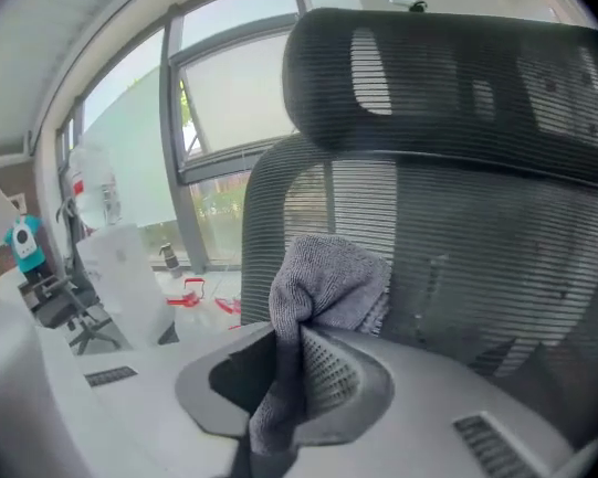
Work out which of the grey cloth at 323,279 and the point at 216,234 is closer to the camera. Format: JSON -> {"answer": "grey cloth at 323,279"}
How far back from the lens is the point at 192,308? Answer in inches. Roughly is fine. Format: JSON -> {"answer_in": 25}
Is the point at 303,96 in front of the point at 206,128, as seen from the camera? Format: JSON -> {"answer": true}
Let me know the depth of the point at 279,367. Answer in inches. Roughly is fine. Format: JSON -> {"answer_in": 4}
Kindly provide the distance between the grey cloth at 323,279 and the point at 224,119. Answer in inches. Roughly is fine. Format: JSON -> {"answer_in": 47}
